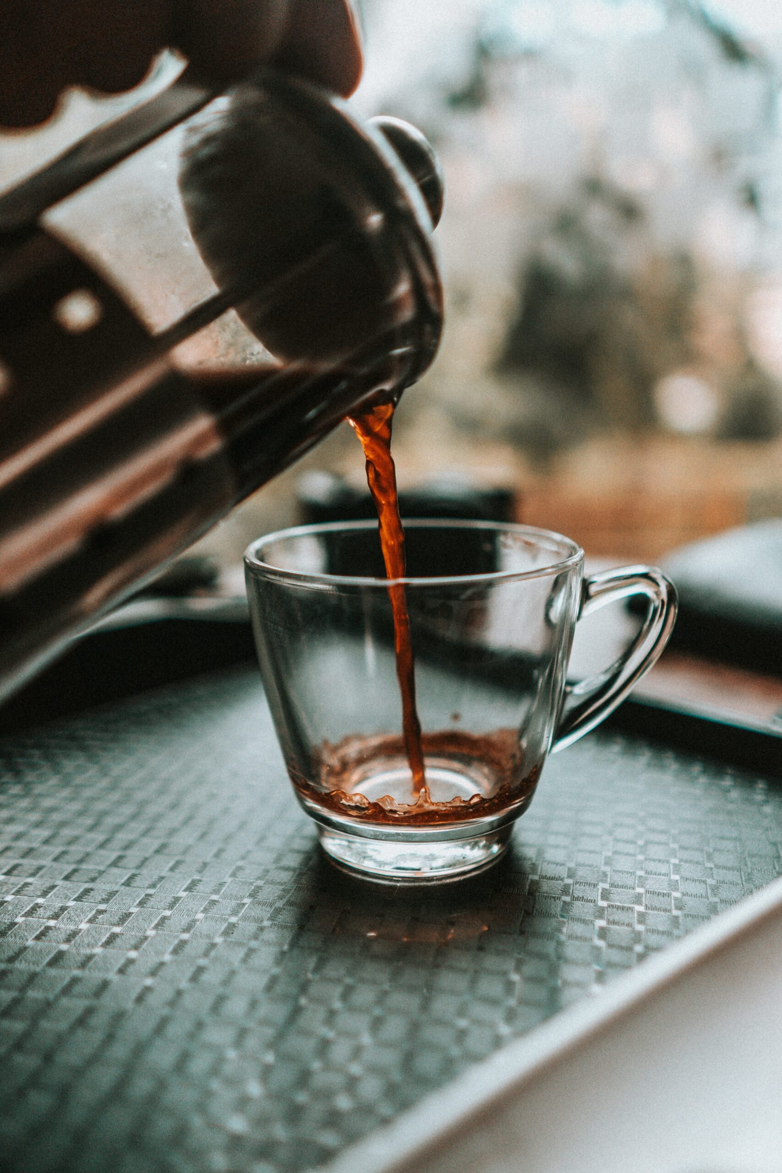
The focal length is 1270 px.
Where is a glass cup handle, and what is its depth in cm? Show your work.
Position in the image: (631, 660)
Endpoints: (554, 752), (652, 567)
Size in pixels = √((652 - 554)² + (752 - 567)²) = 209 px
Actual size ≈ 5.1 cm
Distance from the camera = focal length × actual size / size in pixels = 1270 × 5.1 / 209 = 31.0 cm
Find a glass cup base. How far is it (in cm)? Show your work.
Position in the image: (414, 857)
Endpoints: (325, 852), (503, 854)
Size in pixels = √((503 - 325)² + (854 - 852)²) = 178 px
Actual size ≈ 4.0 cm
Distance from the camera = focal length × actual size / size in pixels = 1270 × 4.0 / 178 = 28.5 cm
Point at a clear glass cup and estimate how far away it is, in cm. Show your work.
Position in the image: (460, 679)
Endpoints: (284, 757), (657, 570)
Size in pixels = √((657 - 284)² + (757 - 570)²) = 417 px
Actual size ≈ 9.8 cm
Distance from the camera = focal length × actual size / size in pixels = 1270 × 9.8 / 417 = 29.8 cm
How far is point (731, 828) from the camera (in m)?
0.31
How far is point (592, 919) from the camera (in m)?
0.27
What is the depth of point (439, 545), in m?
0.35
